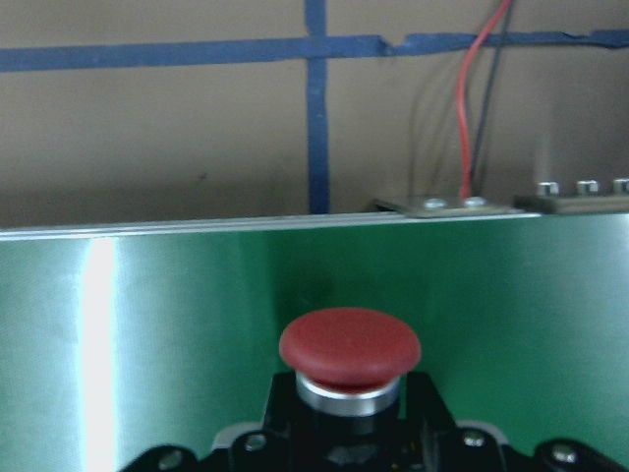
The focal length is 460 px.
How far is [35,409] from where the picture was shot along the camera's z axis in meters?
0.161

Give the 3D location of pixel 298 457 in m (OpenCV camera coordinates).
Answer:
(-0.005, 0.060, 0.123)

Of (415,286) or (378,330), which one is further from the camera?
(415,286)

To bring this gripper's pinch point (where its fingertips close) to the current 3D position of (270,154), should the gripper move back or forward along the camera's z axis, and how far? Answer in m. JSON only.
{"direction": "forward", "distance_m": 0.061}

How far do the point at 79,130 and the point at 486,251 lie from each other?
0.187 m

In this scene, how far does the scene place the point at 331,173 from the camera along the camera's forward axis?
0.223 m

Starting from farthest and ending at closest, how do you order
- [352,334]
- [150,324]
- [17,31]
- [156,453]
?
[17,31] → [150,324] → [352,334] → [156,453]

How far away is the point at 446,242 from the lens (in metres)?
0.158

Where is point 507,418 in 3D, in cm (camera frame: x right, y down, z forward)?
(7.2, 6.8, 17.1)

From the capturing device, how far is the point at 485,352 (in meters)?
0.167

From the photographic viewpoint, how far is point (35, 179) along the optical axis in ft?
0.710

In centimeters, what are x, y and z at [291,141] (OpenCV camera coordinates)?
(-1.2, -4.6, 22.0)

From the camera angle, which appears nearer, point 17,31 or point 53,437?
point 53,437

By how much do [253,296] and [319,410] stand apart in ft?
0.156

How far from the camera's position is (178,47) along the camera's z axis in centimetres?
21.1

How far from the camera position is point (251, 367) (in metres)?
0.163

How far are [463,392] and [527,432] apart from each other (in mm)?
31

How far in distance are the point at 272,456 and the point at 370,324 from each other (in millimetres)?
50

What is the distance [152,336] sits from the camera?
159 mm

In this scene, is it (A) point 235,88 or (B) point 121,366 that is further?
(A) point 235,88

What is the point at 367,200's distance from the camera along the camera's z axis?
22.6cm

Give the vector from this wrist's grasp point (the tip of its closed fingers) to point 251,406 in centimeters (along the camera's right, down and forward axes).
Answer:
(-3.5, 0.4, 0.5)

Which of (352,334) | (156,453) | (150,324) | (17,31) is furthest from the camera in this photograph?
(17,31)

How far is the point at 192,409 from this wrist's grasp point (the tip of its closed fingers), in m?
0.057

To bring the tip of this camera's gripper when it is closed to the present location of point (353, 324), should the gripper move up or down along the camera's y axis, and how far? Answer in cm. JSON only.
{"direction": "up", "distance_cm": 3.0}

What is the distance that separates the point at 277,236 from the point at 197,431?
0.254 ft

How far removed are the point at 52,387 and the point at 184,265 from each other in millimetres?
65
